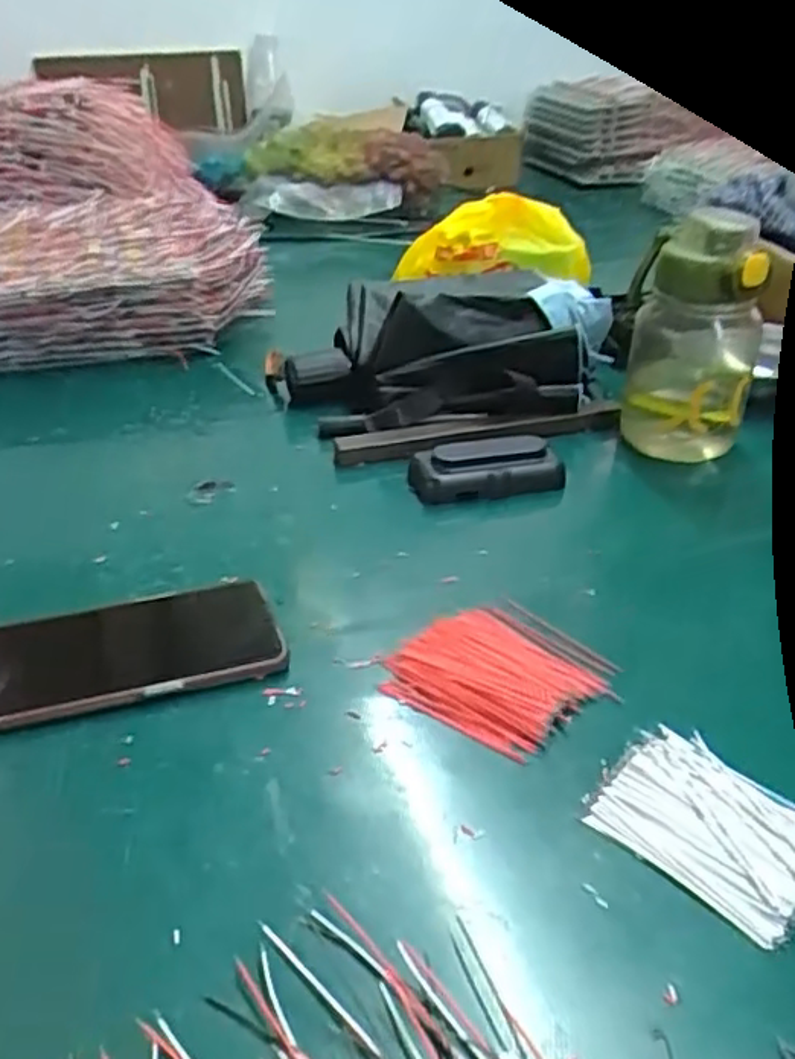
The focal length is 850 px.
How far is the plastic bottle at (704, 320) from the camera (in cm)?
61.3
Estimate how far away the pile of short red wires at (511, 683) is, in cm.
43.2
